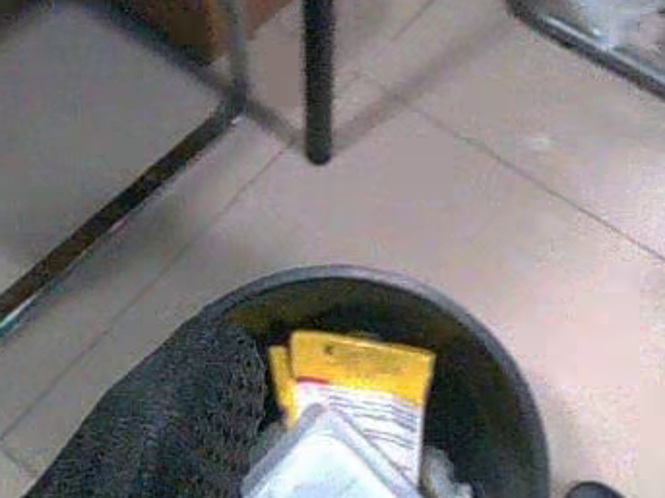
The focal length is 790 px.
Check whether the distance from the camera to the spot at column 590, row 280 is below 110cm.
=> Yes
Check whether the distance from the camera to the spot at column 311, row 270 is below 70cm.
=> Yes
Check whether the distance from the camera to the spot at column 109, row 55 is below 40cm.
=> No
